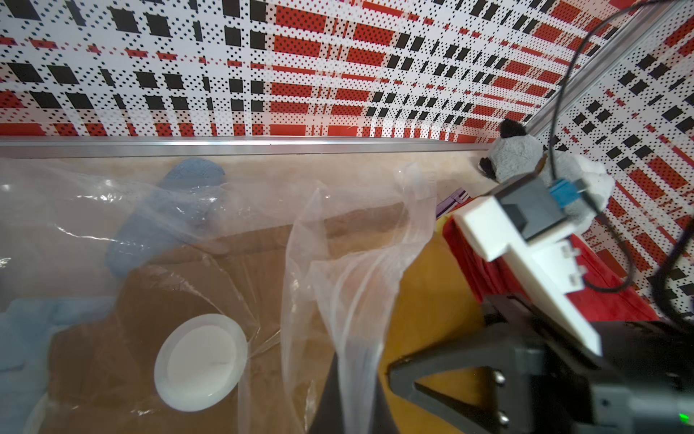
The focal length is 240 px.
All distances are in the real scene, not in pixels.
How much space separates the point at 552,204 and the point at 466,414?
11.8 cm

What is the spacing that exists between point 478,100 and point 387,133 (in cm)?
22.7

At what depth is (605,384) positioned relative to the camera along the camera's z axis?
0.329ft

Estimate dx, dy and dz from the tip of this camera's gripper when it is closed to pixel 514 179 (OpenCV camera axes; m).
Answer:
(0.099, -0.070, 0.050)

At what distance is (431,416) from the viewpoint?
0.465 ft

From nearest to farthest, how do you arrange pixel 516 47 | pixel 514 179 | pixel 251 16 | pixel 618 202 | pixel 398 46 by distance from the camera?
pixel 514 179
pixel 251 16
pixel 398 46
pixel 516 47
pixel 618 202

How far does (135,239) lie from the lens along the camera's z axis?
26.5 cm

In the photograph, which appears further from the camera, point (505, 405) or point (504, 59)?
point (504, 59)

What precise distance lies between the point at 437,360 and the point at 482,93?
0.60m

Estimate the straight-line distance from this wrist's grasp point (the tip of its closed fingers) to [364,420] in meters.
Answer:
0.04

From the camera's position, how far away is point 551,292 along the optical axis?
13.4 cm

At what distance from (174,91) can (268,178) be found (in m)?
0.17

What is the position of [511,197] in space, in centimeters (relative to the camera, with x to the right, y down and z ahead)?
(9.3, -0.9, 13.9)

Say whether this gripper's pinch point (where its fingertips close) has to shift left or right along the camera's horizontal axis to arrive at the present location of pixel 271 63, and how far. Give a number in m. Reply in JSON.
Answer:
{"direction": "left", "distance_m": 0.117}

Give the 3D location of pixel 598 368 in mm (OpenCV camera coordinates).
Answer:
(111, 64, 108)

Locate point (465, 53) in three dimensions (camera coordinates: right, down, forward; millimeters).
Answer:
(222, -288, 464)

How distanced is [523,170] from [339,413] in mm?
614

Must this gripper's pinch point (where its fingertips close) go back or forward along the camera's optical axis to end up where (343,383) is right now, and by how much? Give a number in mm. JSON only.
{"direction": "back", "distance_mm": 24}

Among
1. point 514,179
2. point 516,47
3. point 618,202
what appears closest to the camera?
point 514,179

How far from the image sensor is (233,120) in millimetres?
423

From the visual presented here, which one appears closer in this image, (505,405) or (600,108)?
(505,405)

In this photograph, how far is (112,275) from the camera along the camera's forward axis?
251mm

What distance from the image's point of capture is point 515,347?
0.12 metres

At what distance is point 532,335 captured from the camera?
5.15 inches

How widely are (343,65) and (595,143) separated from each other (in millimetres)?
637

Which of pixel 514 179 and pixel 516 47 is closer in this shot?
pixel 514 179

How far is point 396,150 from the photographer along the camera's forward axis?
0.53m
